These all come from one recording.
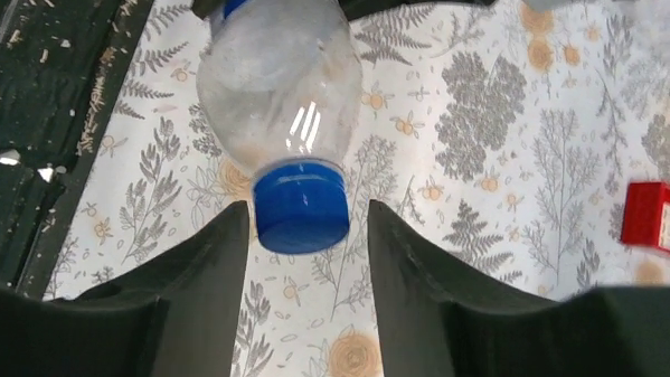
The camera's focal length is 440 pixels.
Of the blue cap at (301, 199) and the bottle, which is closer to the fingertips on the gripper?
blue cap
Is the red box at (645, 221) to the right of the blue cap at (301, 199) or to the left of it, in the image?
right
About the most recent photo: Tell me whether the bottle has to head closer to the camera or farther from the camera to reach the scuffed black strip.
farther
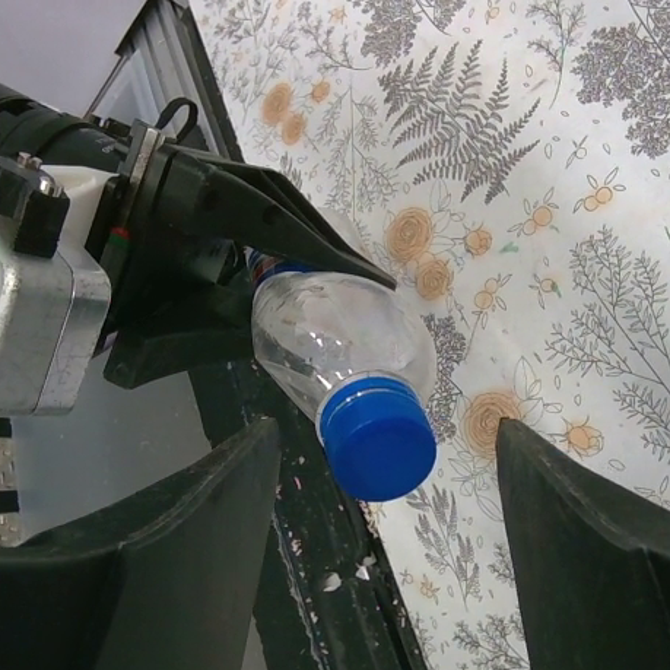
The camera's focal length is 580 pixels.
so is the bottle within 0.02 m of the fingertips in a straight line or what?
no
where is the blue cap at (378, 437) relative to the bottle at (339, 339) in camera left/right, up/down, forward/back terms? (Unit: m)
right: 0.013, down: 0.026 and back: 0.033
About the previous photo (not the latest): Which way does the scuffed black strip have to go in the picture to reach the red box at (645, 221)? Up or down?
down
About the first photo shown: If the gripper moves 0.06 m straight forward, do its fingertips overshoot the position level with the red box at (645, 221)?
no
